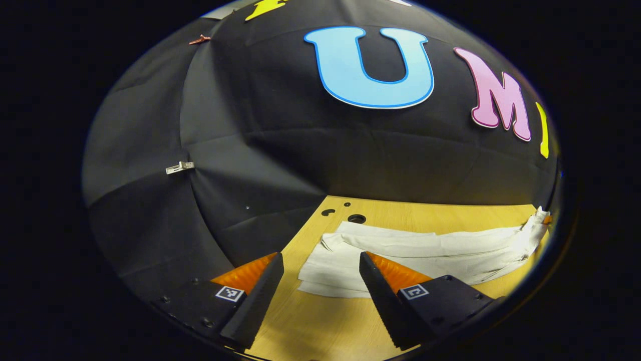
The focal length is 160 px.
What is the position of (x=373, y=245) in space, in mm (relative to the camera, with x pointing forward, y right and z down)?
(338, 127, 164)

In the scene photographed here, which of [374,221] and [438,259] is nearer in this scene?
[438,259]

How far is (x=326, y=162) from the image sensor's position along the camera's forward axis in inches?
19.37

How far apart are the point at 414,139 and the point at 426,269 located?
0.354 metres

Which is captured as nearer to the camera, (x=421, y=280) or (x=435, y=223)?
(x=421, y=280)

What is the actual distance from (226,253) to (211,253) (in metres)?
0.064

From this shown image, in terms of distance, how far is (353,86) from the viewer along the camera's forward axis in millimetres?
314

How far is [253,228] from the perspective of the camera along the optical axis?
22.26 inches

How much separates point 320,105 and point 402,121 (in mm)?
217

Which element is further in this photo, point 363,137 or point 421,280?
point 363,137

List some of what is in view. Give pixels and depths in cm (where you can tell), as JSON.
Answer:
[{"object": "yellow wooden table", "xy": [325, 331]}, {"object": "white trousers", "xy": [425, 248], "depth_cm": 28.8}]

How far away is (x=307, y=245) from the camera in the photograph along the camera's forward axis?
1.180 feet

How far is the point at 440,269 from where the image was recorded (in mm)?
215

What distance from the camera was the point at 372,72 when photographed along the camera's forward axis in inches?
10.93

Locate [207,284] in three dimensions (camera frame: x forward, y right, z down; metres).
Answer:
(0.063, -0.073, 0.074)

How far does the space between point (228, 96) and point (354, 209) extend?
24.71 inches

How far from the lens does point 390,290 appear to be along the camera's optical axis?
75 mm

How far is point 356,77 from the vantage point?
0.297 m
